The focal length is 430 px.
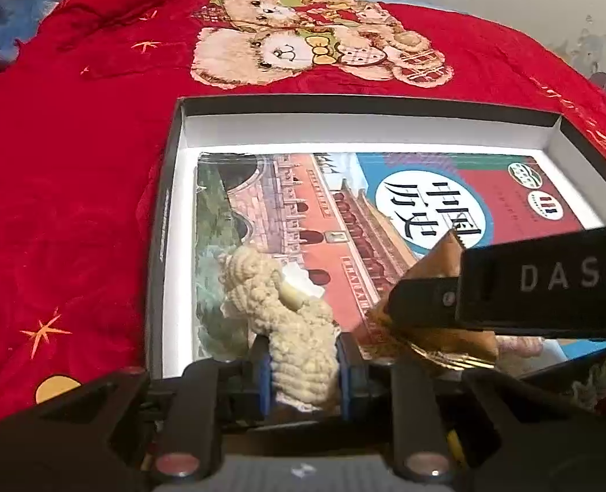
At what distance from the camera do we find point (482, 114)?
0.31 m

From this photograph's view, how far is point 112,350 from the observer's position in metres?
0.18

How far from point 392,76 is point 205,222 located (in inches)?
11.14

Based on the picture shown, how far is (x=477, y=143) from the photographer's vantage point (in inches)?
12.61

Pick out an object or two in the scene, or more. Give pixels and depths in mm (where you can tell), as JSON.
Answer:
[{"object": "shallow dark-rimmed cardboard box", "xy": [172, 195]}, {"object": "cream knitted plush toy", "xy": [279, 310], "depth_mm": 147}]

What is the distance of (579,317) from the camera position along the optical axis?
0.247 feet

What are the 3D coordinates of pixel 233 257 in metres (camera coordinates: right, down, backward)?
(-0.026, 0.004, -0.161)

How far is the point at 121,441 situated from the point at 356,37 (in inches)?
19.96

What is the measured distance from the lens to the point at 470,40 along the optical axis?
53.9 cm

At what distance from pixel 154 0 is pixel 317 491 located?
24.14 inches

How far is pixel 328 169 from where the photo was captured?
0.28 meters

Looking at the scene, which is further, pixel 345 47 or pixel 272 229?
pixel 345 47

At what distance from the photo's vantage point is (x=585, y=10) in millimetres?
963

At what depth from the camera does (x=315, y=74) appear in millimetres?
399

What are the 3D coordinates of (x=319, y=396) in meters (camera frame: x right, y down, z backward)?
(0.005, 0.045, -0.121)

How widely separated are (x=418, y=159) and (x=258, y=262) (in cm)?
18.1

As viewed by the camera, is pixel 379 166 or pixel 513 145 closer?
pixel 379 166

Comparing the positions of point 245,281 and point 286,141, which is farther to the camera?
point 286,141
